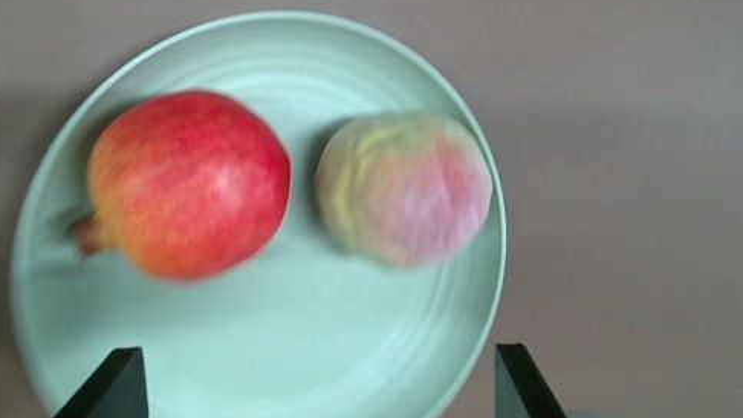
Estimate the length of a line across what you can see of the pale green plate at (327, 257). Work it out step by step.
Real size: about 22.8 cm
Opposite edges: (12, 257), (505, 257)
Size in pixels = 505 - 12 = 493 px
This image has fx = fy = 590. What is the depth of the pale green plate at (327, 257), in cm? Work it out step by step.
Depth = focal length * real size / size in pixels = 590 * 22.8 / 493 = 27.3 cm
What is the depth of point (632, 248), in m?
0.372
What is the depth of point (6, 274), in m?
0.253
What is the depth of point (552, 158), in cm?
34.7
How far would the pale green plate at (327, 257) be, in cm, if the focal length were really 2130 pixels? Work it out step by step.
Depth = focal length * real size / size in pixels = 2130 * 22.8 / 493 = 98.5 cm
